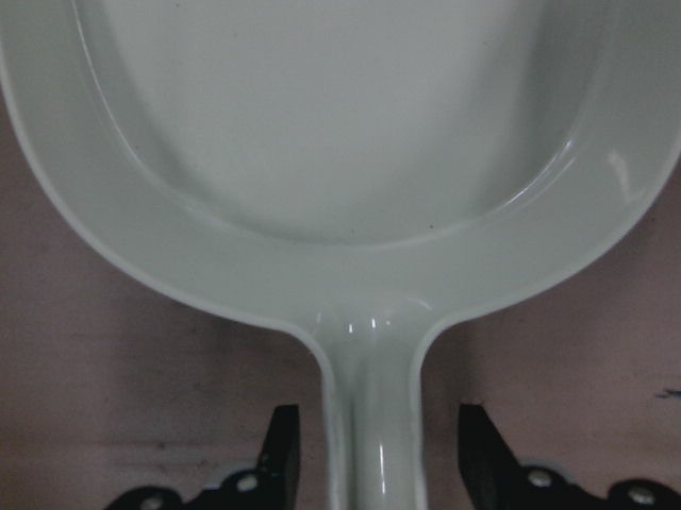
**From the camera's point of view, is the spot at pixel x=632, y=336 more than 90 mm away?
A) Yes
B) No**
A

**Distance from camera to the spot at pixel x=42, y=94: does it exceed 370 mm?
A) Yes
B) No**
B

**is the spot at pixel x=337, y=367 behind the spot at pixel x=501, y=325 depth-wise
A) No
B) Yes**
A

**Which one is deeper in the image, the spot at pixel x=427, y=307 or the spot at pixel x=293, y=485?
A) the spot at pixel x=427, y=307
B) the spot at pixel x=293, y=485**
A

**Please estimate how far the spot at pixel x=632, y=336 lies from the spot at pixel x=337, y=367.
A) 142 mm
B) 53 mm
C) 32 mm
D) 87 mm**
A

